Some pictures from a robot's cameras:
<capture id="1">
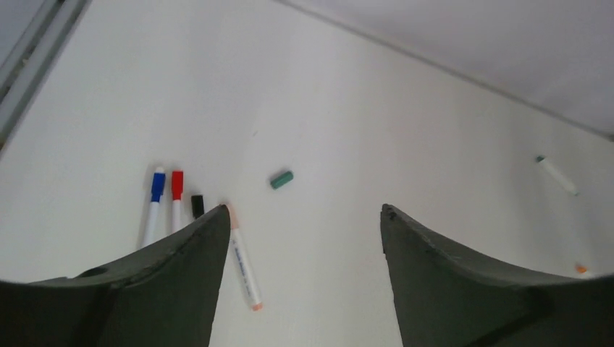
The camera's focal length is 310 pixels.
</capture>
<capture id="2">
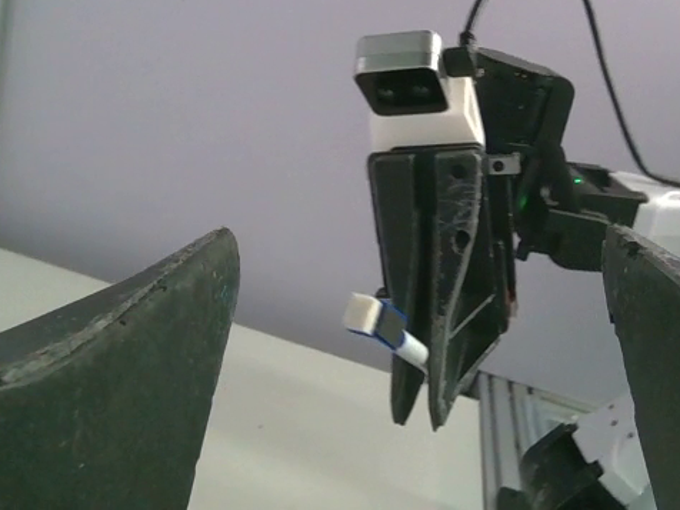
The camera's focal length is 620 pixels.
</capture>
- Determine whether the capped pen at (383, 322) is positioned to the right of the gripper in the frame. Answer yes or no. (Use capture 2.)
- No
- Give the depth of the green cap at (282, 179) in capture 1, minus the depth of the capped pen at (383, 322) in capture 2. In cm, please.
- 18.4 cm
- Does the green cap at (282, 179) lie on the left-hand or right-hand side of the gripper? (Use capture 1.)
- Left
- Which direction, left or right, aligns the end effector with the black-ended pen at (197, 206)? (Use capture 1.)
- Left
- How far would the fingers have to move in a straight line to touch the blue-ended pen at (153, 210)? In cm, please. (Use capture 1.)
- ~24.7 cm
